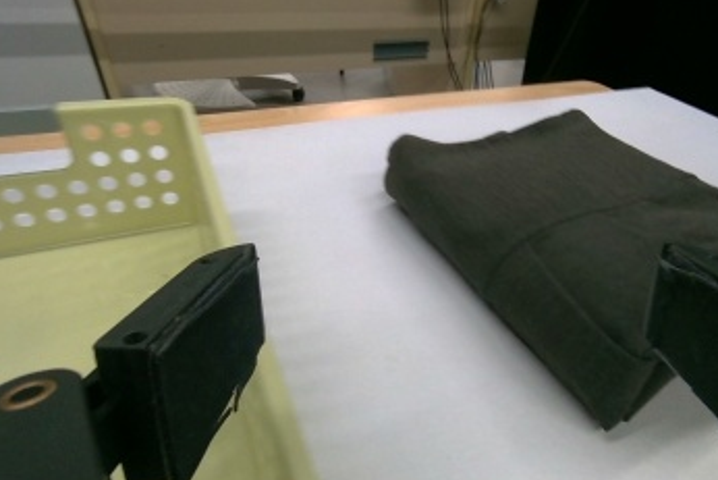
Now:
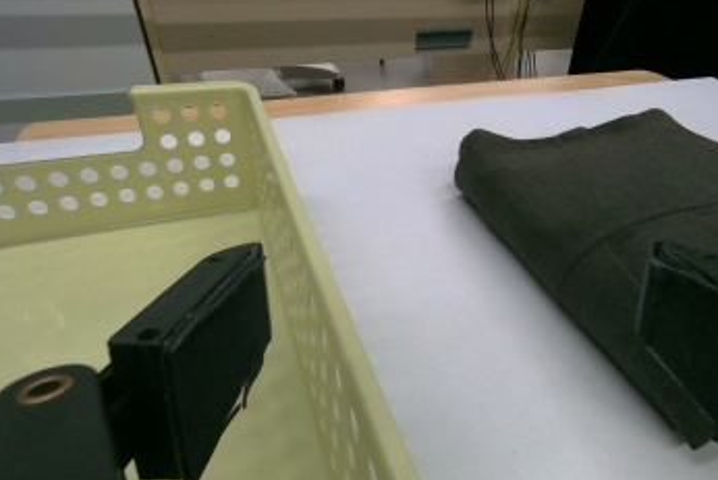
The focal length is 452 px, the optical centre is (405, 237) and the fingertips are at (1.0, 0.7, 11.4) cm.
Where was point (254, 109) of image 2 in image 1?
[187, 125]
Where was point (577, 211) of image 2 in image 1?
[500, 213]
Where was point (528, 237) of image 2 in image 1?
[456, 240]
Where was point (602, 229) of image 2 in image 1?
[524, 230]
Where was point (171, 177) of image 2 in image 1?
[104, 195]
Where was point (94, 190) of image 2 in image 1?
[18, 210]
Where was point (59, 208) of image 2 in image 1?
out of view
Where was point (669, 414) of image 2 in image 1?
[586, 400]
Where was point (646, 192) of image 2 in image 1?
[563, 194]
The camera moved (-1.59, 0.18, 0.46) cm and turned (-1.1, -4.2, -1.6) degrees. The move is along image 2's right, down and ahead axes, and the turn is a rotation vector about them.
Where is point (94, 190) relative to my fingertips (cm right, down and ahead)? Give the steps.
In image 1: (18, 210)
Lens distortion: small
With the camera's turn undone = (18, 210) rotated by (1.1, 4.2, 1.6) degrees = (73, 193)
Disparity in x = 73 - 94 = -21 px
Pixels from centre = 73 - 405 = -332 px
Depth = (focal length * move right - pixels from centre * move ahead) / disparity = (452 * (-1.59) - (-332) * 0.46) / (-21) = (-718.68 - (-152.72)) / (-21) = -565.96 / (-21) = 27.0 cm
Right of the camera ≈ -18.8 cm
Down from the camera ≈ -2.8 cm
From the fingertips = (right, down, depth) - fingertips = (-18.8, -2.8, 27.0) - (1.0, 0.7, 11.4) = (-19.8, -3.5, 15.6) cm
Between the fingers? no
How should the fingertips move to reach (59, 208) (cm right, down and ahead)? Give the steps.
In image 1: out of view, so can't triangulate
Depth by eye ≈ 25.9 cm
Right of the camera ≈ -20.1 cm
Down from the camera ≈ -1.7 cm
From the fingertips = (right, down, depth) - fingertips = (-20.1, -1.7, 25.9) - (1.0, 0.7, 11.4) = (-21.1, -2.4, 14.5) cm
Between the fingers? no
